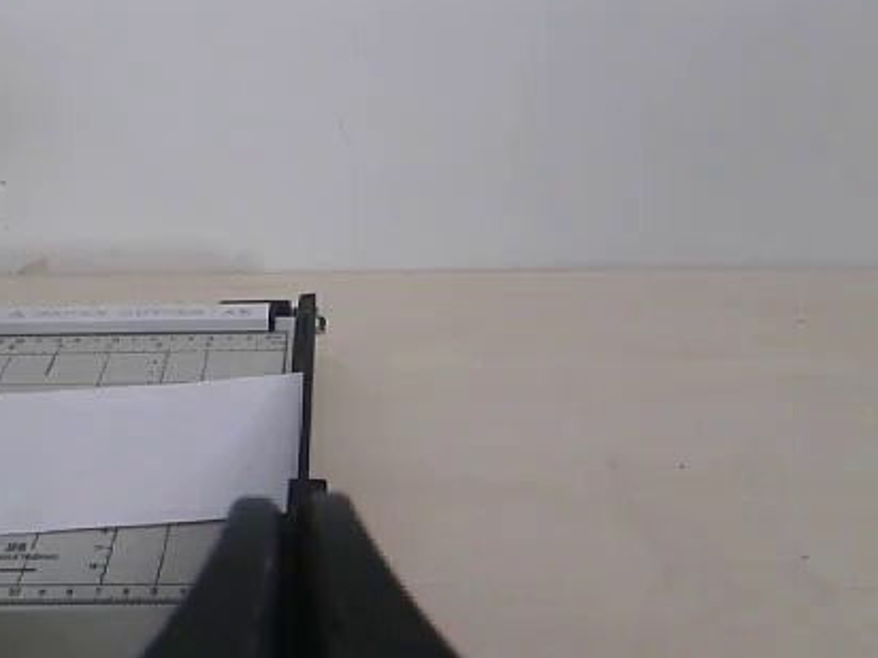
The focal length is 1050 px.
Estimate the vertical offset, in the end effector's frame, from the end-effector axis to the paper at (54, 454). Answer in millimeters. Down by 158 millimeters
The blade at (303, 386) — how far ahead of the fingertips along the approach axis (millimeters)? 354 millimeters
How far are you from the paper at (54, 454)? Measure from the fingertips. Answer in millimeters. 359 millimeters
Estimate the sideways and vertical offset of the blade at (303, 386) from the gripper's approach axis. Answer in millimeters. Right by 9 millimeters, down by 148 millimeters
